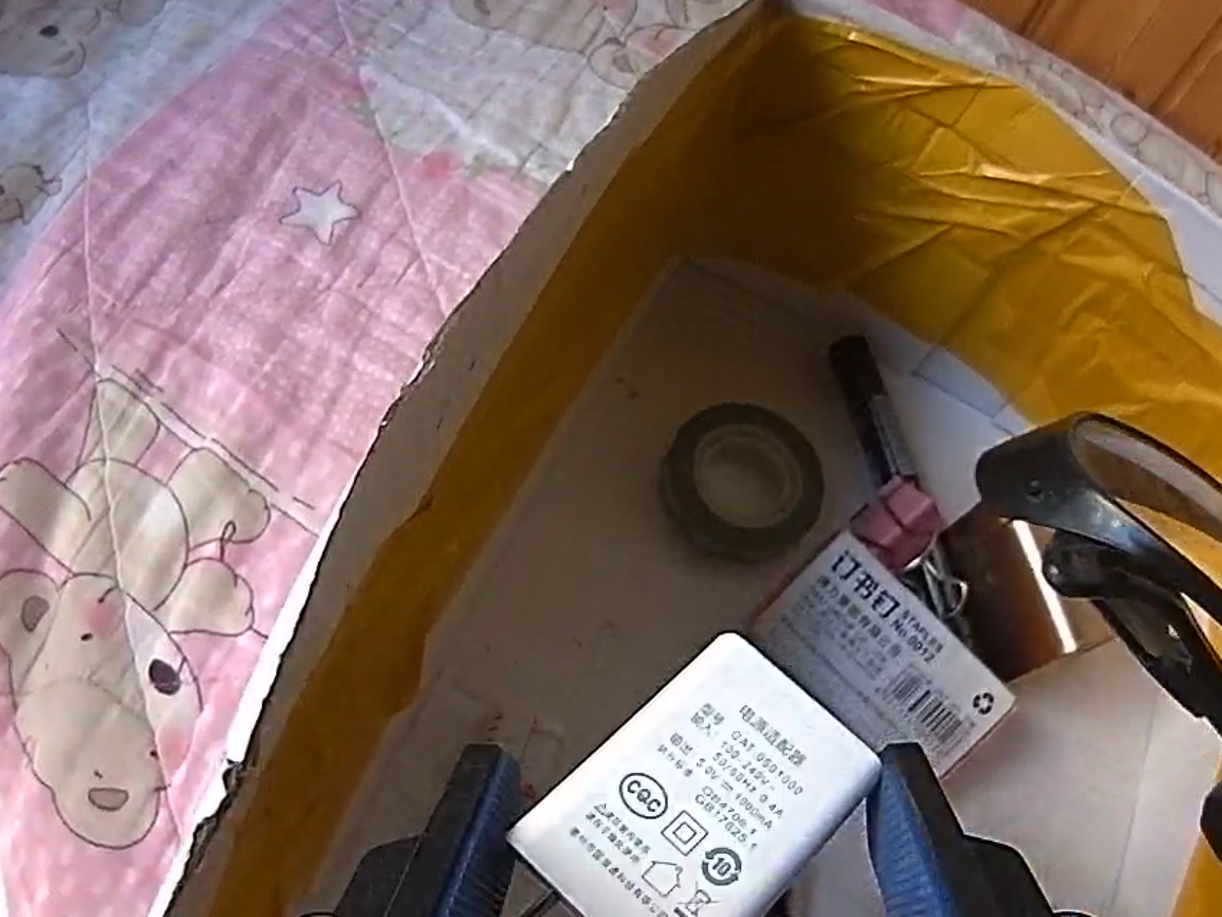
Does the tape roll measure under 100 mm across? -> Yes.
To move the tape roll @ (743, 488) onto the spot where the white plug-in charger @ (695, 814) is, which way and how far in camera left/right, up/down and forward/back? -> 15 mm left, 48 mm down, 153 mm back.
